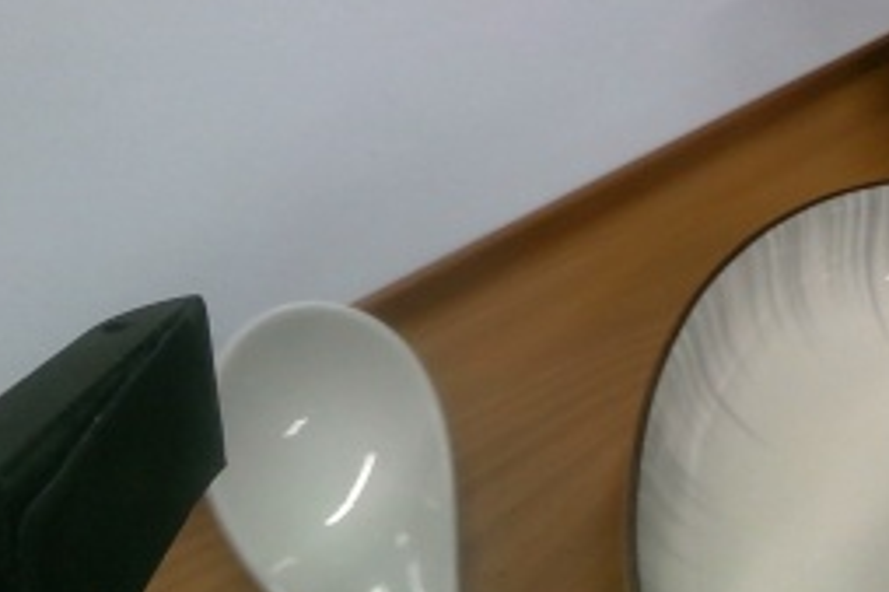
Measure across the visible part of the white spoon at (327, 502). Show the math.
Real size ≈ 4.1 cm
Edge pixels: (216, 511), (453, 492)
Apparent size = √((453 - 216)² + (511 - 492)²) = 238 px
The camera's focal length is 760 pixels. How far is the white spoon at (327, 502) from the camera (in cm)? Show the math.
Depth = focal length · real size / apparent size = 760 · 4.1 / 238 = 13.1 cm
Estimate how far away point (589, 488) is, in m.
0.151
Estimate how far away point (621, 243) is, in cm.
19.1
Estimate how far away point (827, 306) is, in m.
0.165
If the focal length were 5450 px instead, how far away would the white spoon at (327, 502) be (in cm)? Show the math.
Depth = focal length · real size / apparent size = 5450 · 4.1 / 238 = 93.9 cm
